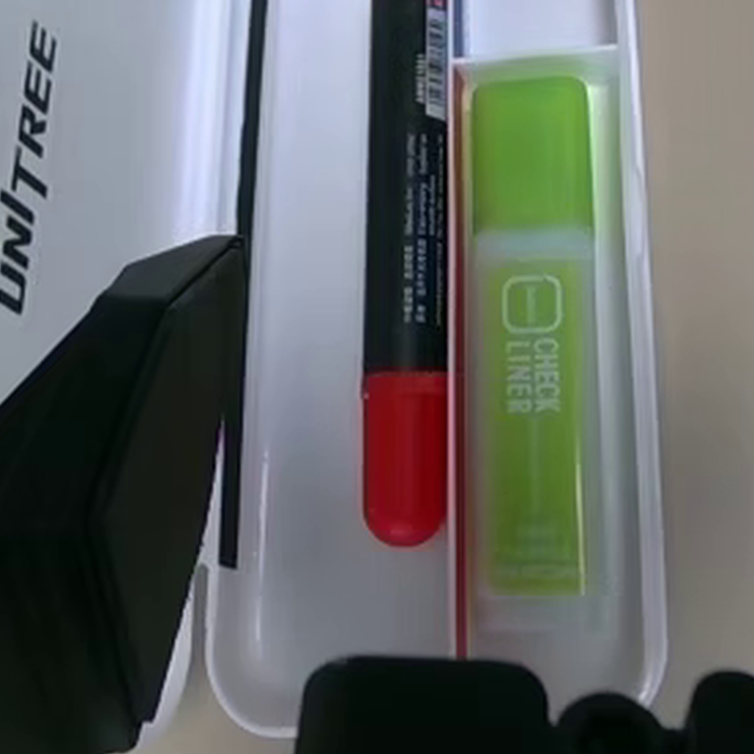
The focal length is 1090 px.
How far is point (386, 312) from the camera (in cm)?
21.6
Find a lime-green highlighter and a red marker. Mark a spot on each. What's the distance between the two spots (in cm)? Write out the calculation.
Lime-green highlighter: at (528, 293), depth ≈ 21.4 cm
Red marker: at (408, 12), depth ≈ 23.5 cm
Offset across the image ≈ 6.5 cm
Depth offset = 23.5 - 21.4 = 2.1 cm
Distance = √(offset across the image² + depth offset²) = √(6.5² + 2.1²) = 6.8 cm
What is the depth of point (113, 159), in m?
0.211
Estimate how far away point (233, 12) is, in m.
0.244
